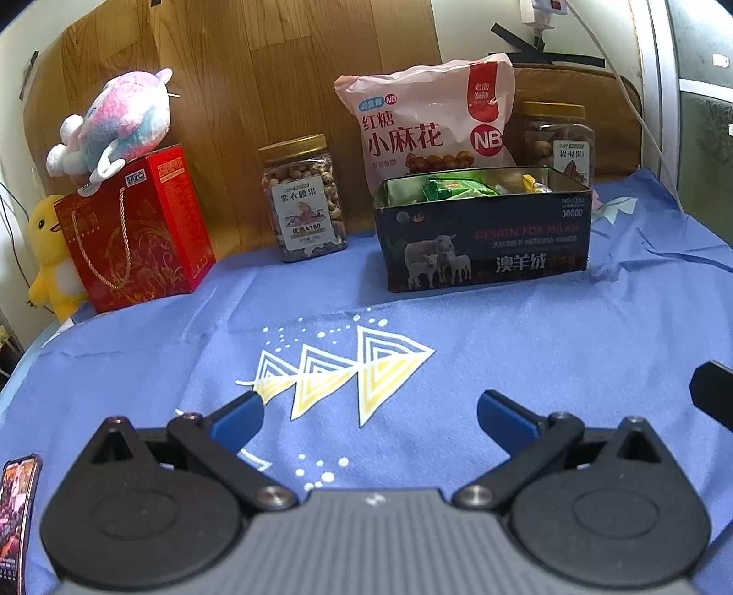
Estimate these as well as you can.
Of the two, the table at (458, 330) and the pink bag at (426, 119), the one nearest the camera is the table.
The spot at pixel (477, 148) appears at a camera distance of 0.373 m.
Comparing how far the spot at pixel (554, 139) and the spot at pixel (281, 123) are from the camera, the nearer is the spot at pixel (554, 139).
